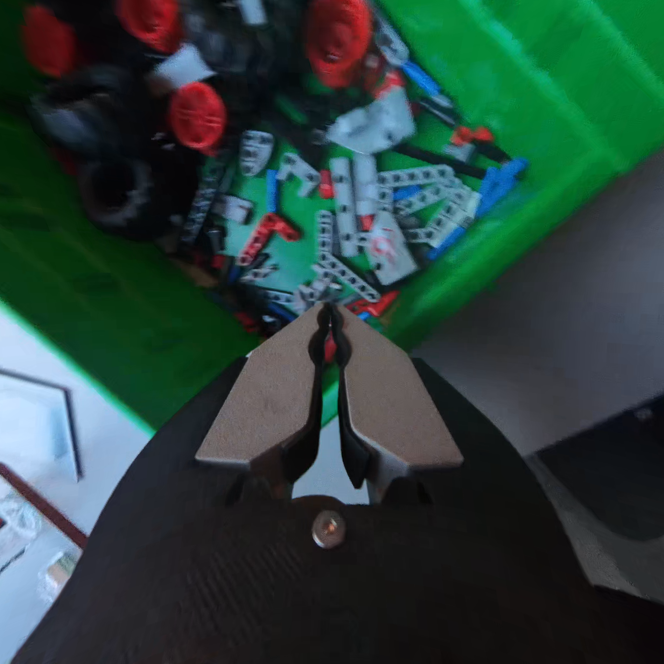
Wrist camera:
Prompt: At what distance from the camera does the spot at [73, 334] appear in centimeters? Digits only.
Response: 12.5

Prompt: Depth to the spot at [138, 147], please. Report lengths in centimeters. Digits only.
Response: 15.6

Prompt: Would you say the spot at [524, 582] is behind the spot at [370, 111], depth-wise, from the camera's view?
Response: nope

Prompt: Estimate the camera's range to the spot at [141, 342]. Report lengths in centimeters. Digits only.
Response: 14.5

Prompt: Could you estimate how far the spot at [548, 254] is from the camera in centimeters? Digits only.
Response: 16.6

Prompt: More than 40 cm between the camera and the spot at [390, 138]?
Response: nope

